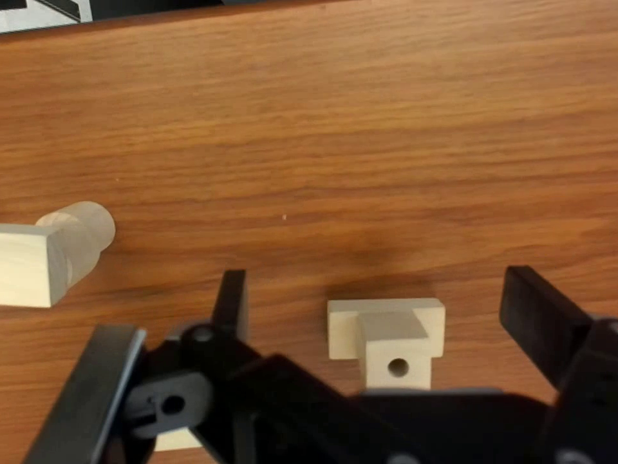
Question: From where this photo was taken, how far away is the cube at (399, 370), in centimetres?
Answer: Somewhere near 22.4 cm.

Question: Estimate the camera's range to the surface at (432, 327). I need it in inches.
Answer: Its depth is about 9.7 in.

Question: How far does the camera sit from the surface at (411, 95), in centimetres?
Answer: Roughly 23.4 cm from the viewpoint.

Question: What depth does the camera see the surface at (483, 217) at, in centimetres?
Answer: Close to 24.8 cm.

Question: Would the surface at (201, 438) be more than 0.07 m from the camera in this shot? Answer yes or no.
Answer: yes

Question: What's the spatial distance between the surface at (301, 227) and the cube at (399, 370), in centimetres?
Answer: approx 8.6 cm

